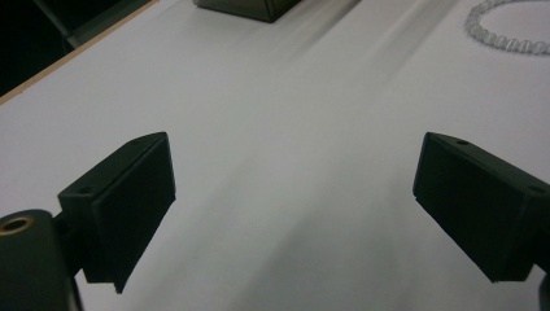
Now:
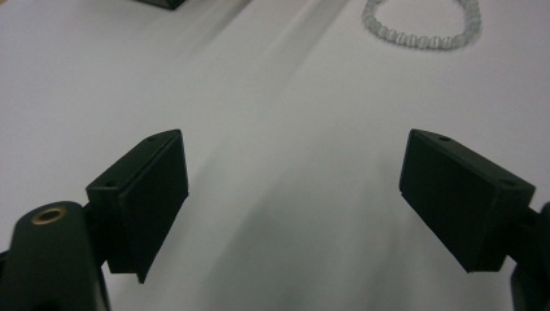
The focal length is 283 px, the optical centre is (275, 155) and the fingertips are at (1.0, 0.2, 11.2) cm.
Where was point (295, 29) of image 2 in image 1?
[392, 38]
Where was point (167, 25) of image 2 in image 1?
[263, 38]
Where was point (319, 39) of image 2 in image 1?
[419, 46]
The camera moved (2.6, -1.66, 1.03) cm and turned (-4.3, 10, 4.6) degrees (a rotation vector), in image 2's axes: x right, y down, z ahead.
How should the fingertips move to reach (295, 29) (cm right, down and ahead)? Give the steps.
In image 1: (392, 38)
Lens distortion: small
Without the rotation = (392, 38) rotated by (4.3, -10, -4.6) degrees = (330, 12)
Parallax in x = 330 − 295 = 35 px
Pixels from centre = 330 − 275 = 55 px
Depth = (focal length × move right − pixels from centre × move ahead) ÷ parallax = (283 × 2.6 − 55 × 1.03) ÷ 35 = (735.8 − 56.65) ÷ 35 = 679.15 ÷ 35 = 19.4 cm
Right of the camera ≈ 1.4 cm
Down from the camera ≈ -8.8 cm
From the fingertips = (right, down, depth) − fingertips = (1.4, -8.8, 19.4) − (1.0, 0.2, 11.2) = (0.4, -9.0, 8.2) cm
Would closing now pinch that exact spot? no
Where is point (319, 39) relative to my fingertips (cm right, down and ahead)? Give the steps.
In image 1: (419, 46)
Lens distortion: small
Without the rotation = (419, 46) rotated by (4.3, -10, -4.6) degrees = (355, 20)
Parallax in x = 355 − 319 = 36 px
Pixels from centre = 355 − 275 = 80 px
Depth = (focal length × move right − pixels from centre × move ahead) ÷ parallax = (283 × 2.6 − 80 × 1.03) ÷ 36 = (735.8 − 82.4) ÷ 36 = 653.4 ÷ 36 = 18.1 cm
Right of the camera = (x − centre x) × depth ÷ focal length = (319 − 275) × 18.1 ÷ 283 = 2.8 cm
Down from the camera = (y − centre y) × depth ÷ focal length = (39 − 155) × 18.1 ÷ 283 = -7.4 cm
From the fingertips = (right, down, depth) − fingertips = (2.8, -7.4, 18.1) − (1.0, 0.2, 11.2) = (1.8, -7.6, 6.9) cm
Would closing now pinch that exact spot? no
